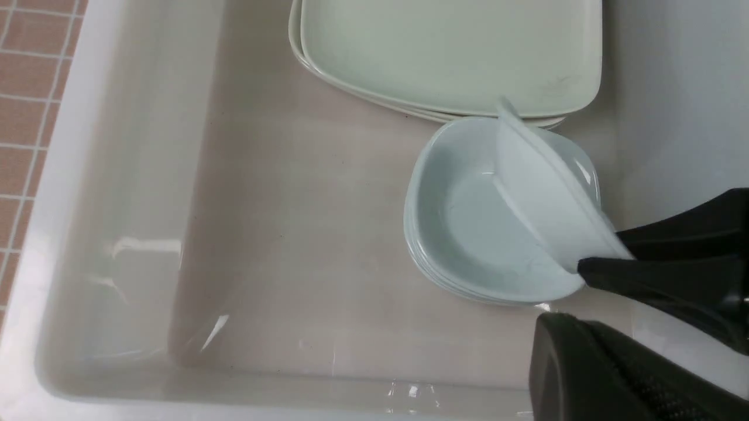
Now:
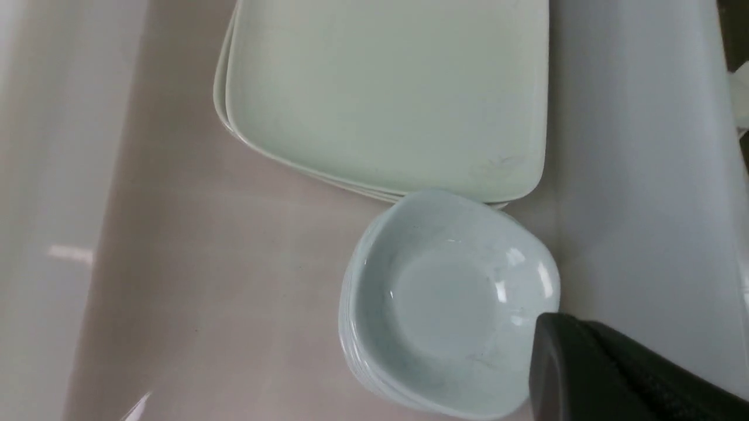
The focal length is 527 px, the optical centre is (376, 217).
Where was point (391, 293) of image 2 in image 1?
[449, 197]
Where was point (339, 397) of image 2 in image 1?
[405, 296]
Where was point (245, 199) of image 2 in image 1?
[318, 124]
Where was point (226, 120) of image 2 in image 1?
[301, 54]
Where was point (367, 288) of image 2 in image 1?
[427, 188]
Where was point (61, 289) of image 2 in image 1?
[168, 195]
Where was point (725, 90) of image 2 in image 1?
out of view
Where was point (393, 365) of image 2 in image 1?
[452, 256]
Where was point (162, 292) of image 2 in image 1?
[249, 202]
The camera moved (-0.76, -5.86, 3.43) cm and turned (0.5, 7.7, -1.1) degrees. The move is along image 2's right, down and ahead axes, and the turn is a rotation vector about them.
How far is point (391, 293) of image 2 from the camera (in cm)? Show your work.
In image 1: (449, 197)
Lens distortion: small
Without the rotation = (449, 197) rotated by (-0.5, -7.7, 1.1) degrees = (378, 202)
Disparity in y = 202 − 293 = -91 px
Pixels from centre = 202 − 217 = -15 px
Depth = (focal length × move down − pixels from centre × move ahead) ÷ disparity = (527 × (-5.86) − (-15) × 3.43) ÷ (-91) = (-3088.22 − (-51.45)) ÷ (-91) = -3036.77 ÷ (-91) = 33.4 cm
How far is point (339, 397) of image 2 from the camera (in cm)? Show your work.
In image 1: (405, 296)
Lens distortion: small
Without the rotation = (405, 296) rotated by (-0.5, -7.7, 1.1) degrees = (332, 301)
Disparity in y = 301 − 397 = -96 px
Pixels from centre = 301 − 217 = 84 px
Depth = (focal length × move down − pixels from centre × move ahead) ÷ disparity = (527 × (-5.86) − 84 × 3.43) ÷ (-96) = (-3088.22 − 288.12) ÷ (-96) = -3376.34 ÷ (-96) = 35.2 cm
